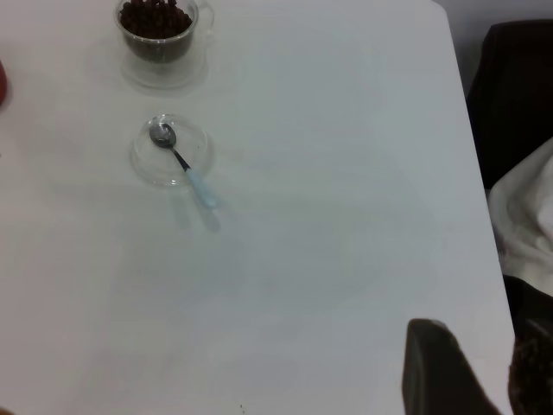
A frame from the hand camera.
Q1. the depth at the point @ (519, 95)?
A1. around 873 mm

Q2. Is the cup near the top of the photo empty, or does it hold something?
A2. It holds dark brown pieces.

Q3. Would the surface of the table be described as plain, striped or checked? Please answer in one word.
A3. Plain

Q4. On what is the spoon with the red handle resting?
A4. The handle is light blue; it rests on a clear saucer.

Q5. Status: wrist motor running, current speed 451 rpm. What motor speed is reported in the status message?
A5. 451 rpm

